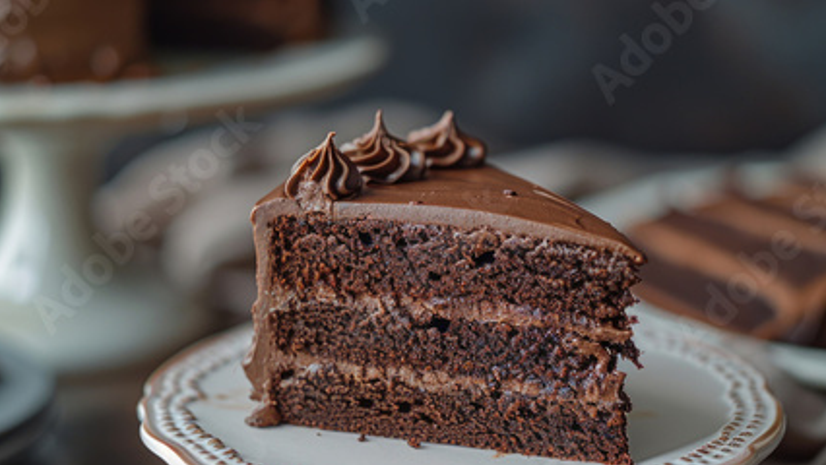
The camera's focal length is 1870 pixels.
the chocolate sponge layer @ x=448, y=268 depth value - 19.1 in
the surface at x=0, y=90 depth value - 24.2 in
the piped frosting swirl @ x=384, y=155 depth value - 19.6 in
the surface at x=344, y=341 depth value - 19.7 in
the surface at x=410, y=324 depth value - 19.4 in
the surface at x=545, y=216 depth value - 18.8 in
3D dist the piped frosting swirl @ x=384, y=155 to the chocolate sponge layer @ x=448, y=268 - 1.4 in
